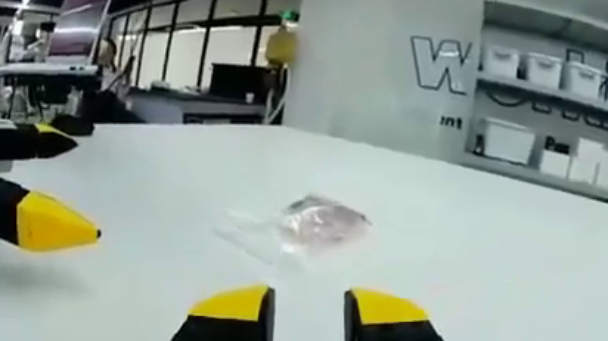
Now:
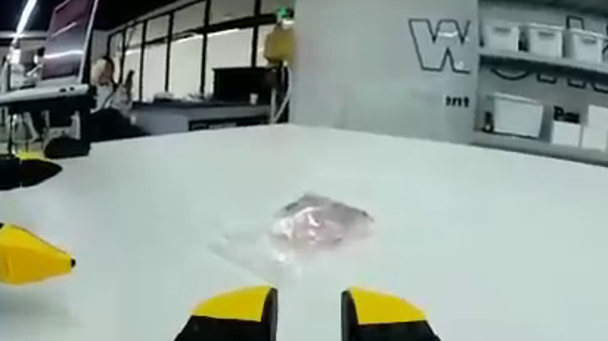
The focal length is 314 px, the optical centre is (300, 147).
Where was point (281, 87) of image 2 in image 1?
[278, 89]
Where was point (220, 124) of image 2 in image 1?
[215, 119]
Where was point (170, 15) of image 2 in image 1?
[175, 5]
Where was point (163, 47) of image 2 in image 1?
[164, 36]
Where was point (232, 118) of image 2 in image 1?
[227, 115]
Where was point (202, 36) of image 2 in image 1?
[205, 29]
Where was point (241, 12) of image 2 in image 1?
[246, 10]
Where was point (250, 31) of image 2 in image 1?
[253, 30]
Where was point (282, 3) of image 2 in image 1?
[288, 6]
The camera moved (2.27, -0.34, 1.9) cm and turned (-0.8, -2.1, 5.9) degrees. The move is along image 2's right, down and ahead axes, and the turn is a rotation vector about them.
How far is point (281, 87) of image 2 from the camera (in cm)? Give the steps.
Match in image 1: (278, 89)
Lens distortion: small
With the camera's turn undone = (278, 89) rotated by (0.8, 2.1, -5.9) degrees = (283, 87)
Parallax in x = 283 - 281 = 2 px, too small to triangulate
Depth ≈ 277.9 cm
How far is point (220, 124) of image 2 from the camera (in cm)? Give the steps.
Match in image 1: (215, 119)
Lens distortion: small
With the camera's turn undone = (215, 119) rotated by (0.8, 2.1, -5.9) degrees = (225, 123)
Parallax in x = 225 - 220 = 5 px, too small to triangulate
Depth ≈ 245.4 cm
